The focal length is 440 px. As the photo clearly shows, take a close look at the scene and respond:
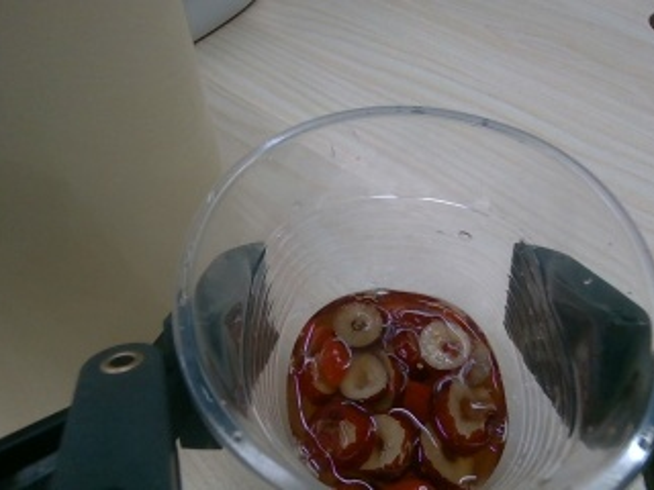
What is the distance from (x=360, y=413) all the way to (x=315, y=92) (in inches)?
7.98

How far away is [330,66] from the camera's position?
0.872 feet

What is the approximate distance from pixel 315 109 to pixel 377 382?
0.182 metres

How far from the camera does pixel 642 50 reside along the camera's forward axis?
0.260 metres

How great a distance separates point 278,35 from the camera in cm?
29.1

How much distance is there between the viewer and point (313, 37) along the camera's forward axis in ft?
0.944

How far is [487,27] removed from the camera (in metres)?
0.285

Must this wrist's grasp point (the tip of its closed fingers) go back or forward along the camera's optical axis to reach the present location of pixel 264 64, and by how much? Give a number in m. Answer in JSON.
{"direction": "forward", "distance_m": 0.160}

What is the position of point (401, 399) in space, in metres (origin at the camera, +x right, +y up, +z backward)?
(0.015, -0.032, -0.090)

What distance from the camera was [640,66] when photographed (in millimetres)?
249

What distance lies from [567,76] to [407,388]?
234 millimetres

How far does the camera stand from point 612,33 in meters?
0.272

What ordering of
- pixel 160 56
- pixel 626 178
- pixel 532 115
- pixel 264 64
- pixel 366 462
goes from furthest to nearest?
pixel 264 64 > pixel 532 115 > pixel 626 178 > pixel 160 56 > pixel 366 462

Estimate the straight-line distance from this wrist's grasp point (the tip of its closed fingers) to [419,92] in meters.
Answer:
0.167

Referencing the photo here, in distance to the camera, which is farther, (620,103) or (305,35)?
(305,35)

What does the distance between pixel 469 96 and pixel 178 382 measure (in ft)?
0.737

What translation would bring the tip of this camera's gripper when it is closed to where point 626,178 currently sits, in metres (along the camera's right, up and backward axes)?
(0.124, 0.039, -0.085)

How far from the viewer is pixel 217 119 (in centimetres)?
24.3

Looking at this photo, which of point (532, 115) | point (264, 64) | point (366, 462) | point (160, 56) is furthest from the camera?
point (264, 64)

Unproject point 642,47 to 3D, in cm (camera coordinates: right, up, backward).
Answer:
(19.4, 12.1, -26.1)

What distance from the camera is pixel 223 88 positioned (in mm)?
259

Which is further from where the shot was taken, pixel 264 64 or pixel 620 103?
pixel 264 64

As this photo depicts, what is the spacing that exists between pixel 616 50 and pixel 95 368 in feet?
1.048

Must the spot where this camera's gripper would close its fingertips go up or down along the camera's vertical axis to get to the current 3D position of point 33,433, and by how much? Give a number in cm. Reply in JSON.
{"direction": "down", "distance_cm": 1.8}

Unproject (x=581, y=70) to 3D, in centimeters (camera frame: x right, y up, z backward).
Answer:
(14.8, 10.2, -25.0)

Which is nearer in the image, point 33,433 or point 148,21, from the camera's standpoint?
point 33,433
